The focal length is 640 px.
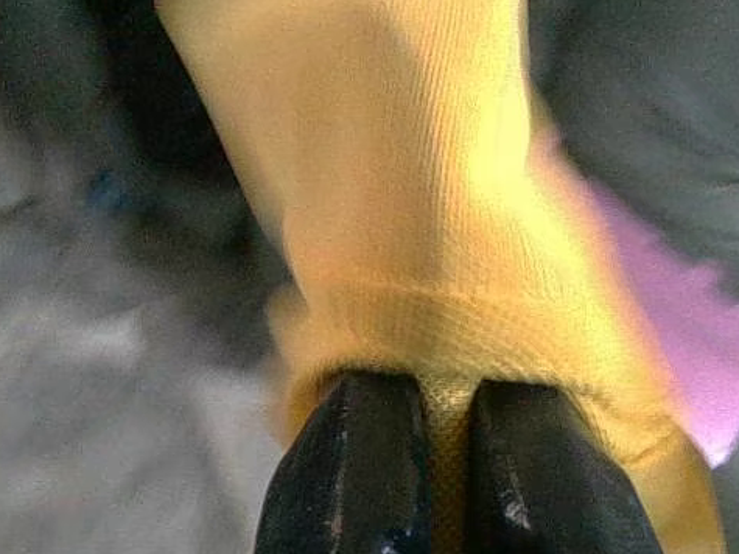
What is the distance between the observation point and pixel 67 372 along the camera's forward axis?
95.9 centimetres

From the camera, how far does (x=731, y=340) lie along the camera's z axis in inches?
33.61

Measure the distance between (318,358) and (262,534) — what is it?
0.025 metres

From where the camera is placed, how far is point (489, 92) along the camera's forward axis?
95 millimetres

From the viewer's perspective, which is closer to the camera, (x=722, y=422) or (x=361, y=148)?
(x=361, y=148)

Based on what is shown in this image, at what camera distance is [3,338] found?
3.183 feet

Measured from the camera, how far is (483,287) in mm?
75

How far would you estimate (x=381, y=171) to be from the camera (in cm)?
9.2

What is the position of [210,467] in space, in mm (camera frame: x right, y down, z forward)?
(-233, 280, 917)

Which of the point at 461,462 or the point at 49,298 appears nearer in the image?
the point at 461,462

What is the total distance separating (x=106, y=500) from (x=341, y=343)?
90.0cm

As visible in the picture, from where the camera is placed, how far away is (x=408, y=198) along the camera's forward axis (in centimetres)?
8.6

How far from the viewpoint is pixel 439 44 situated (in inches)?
3.83

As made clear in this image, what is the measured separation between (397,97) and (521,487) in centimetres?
6.0

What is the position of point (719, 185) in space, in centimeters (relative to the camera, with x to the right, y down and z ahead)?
(59.7, -15.5, 106.0)

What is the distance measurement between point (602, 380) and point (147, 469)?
0.925 meters

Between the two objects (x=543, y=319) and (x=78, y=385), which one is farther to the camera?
(x=78, y=385)

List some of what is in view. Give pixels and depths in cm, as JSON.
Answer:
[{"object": "yellow fabric", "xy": [397, 164], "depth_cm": 9.0}]
